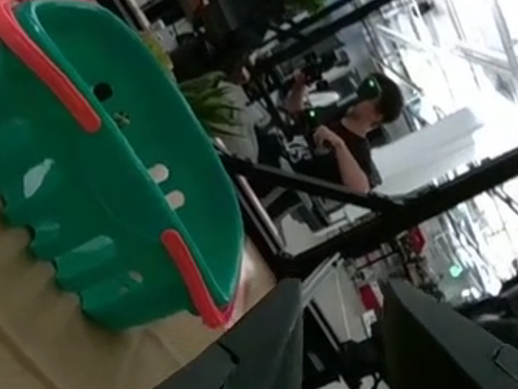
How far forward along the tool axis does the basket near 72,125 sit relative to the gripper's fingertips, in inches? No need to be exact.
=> 7 in
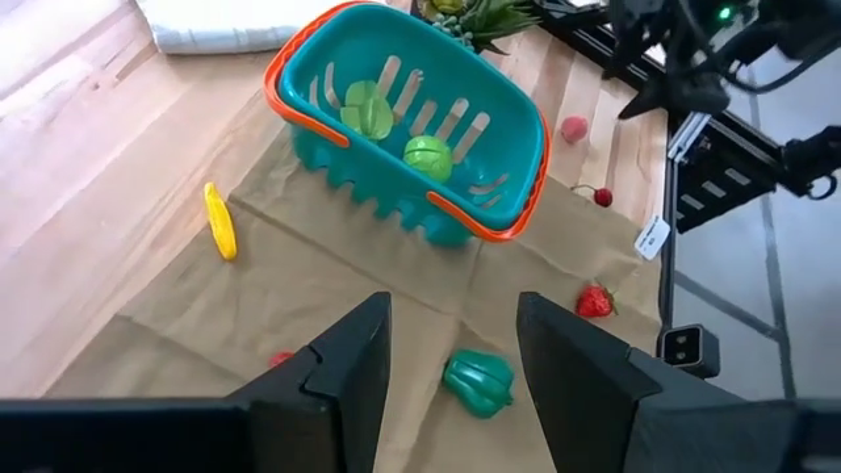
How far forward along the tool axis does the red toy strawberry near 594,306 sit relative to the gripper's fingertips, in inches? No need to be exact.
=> 11 in
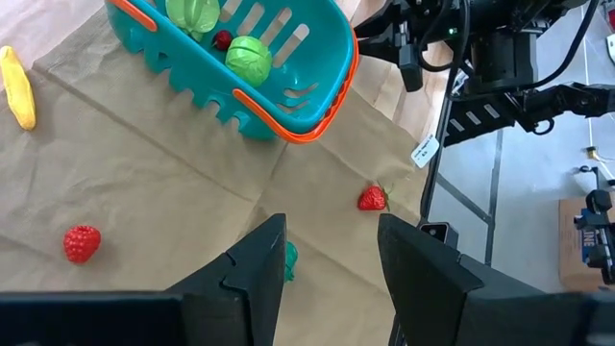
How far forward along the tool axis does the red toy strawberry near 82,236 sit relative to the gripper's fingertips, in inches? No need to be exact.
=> 4 in
